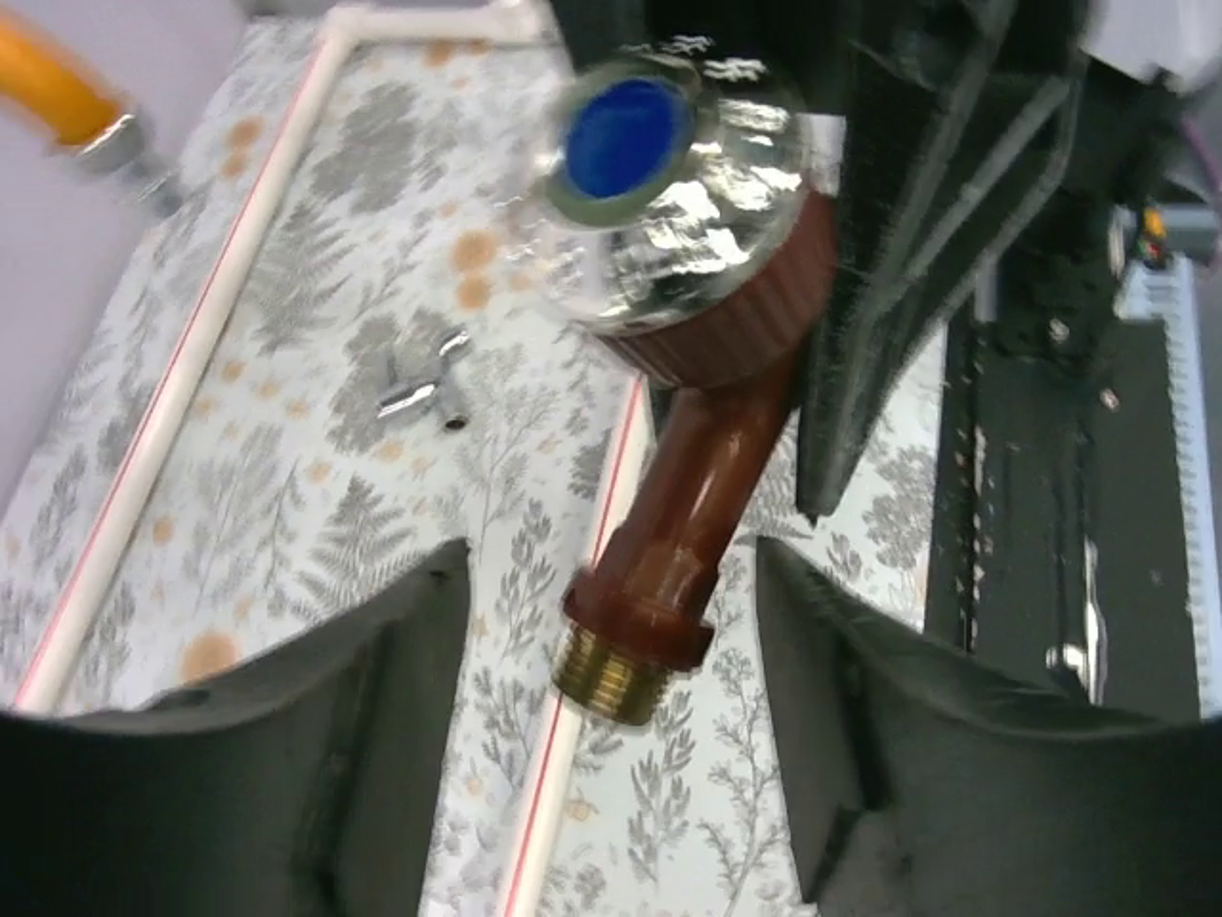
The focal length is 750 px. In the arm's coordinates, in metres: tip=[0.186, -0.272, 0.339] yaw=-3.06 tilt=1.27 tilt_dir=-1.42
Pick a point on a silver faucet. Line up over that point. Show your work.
Silver faucet: pixel (424, 392)
Spot straight below the gripper: (741, 700)
Error right in the image ≈ -0.211 m
Error up in the image ≈ 0.215 m
Image right, in the arm's axes = (cos(yaw), sin(yaw)) = (cos(-3.06), sin(-3.06)) = (-0.997, -0.082)
Image up, in the arm's axes = (-sin(yaw), cos(yaw)) = (0.082, -0.997)
Move = error right * image right + error up * image up = -0.211 * (-0.997, -0.082) + 0.215 * (0.082, -0.997) = (0.228, -0.197) m
New position = tip + move = (0.186, -0.272) + (0.228, -0.197) = (0.414, -0.469) m
Distance to move = sqrt(0.228^2 + (-0.197)^2) = 0.301 m
Lined up before the move (within 0.02 m)? 0.301 >= 0.02, so no
